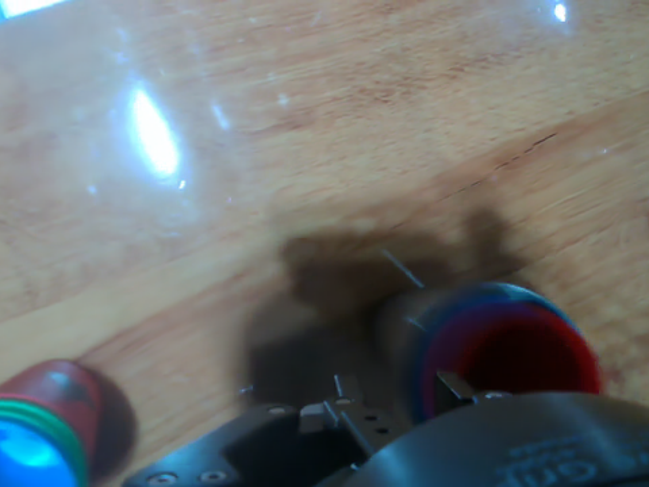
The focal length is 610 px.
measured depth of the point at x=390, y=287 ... 411 mm.
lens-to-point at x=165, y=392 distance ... 391 mm.
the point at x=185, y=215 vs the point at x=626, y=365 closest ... The point at x=185, y=215.
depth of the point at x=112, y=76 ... 366 mm.
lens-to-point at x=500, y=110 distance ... 411 mm.
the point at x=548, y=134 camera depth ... 419 mm.
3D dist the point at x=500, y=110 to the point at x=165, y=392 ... 287 mm.
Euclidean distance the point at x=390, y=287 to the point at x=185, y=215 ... 142 mm.
